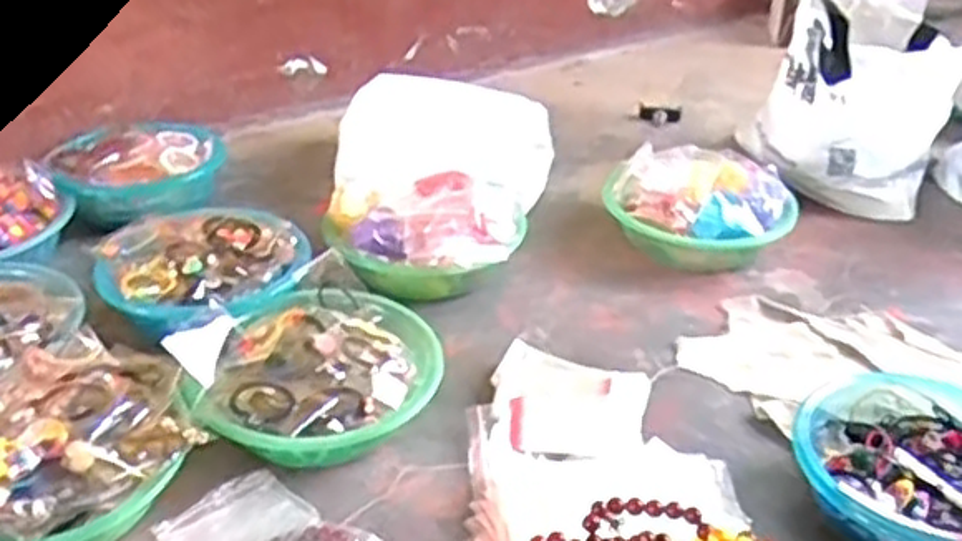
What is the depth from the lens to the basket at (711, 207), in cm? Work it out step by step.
Edge pixels: (601, 189), (798, 220)
Real span across the line of sight ≈ 25.3 cm
Span in pixels = √((798 − 601)² + (220 − 189)²) = 199 px
Focal length ≈ 980 px
Depth = focal length × real span / span in pixels = 980 × 25.3 / 199 = 124.6 cm
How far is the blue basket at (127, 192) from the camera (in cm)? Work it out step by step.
Edge pixels: (58, 189), (226, 145)
Real span across the line of sight ≈ 23.1 cm
Span in pixels = √((226 − 58)² + (189 − 145)²) = 174 px
Depth = focal length × real span / span in pixels = 980 × 23.1 / 174 = 130.1 cm
